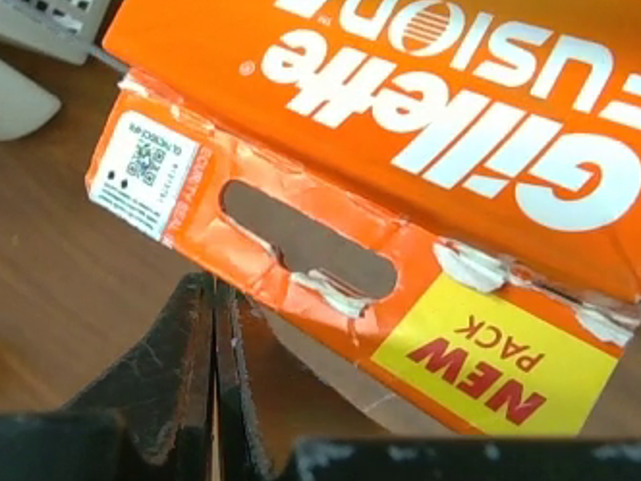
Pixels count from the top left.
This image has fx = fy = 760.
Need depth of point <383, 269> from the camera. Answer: 0.118 meters
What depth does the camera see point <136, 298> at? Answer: 0.461 meters
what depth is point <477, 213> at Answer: 0.102 meters
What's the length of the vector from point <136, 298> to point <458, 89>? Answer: 0.381 meters
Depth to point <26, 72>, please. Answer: 0.530 meters
